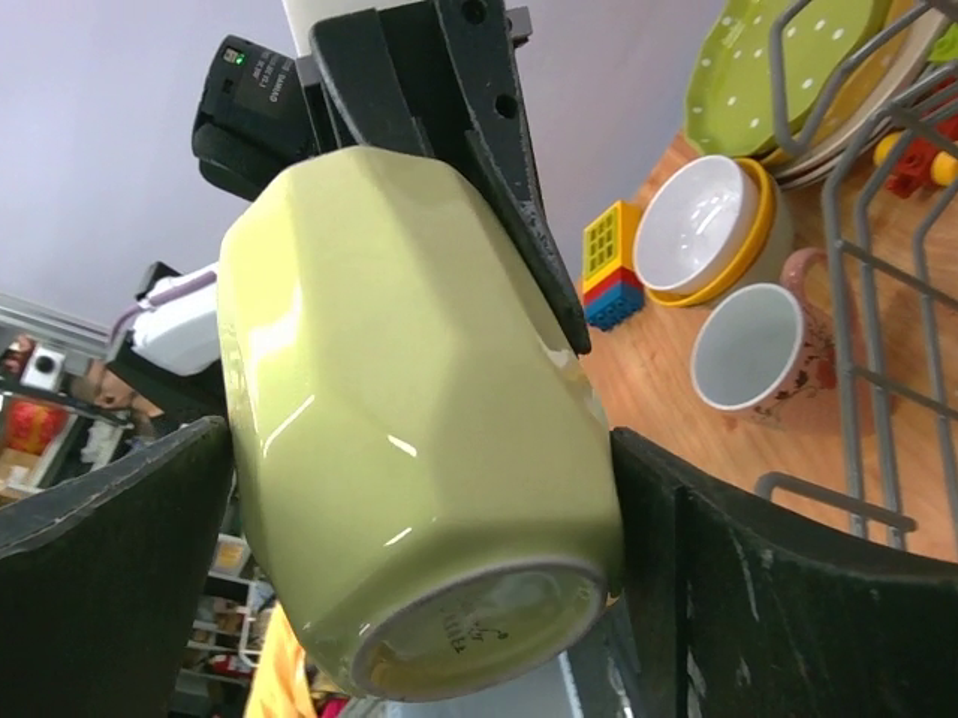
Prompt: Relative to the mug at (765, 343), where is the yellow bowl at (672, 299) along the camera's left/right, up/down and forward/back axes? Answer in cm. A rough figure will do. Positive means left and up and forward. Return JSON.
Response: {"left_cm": 2, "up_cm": 4, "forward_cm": 11}

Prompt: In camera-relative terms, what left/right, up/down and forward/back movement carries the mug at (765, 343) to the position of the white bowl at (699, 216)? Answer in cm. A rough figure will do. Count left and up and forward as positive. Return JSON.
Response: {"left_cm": 0, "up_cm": 10, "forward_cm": 10}

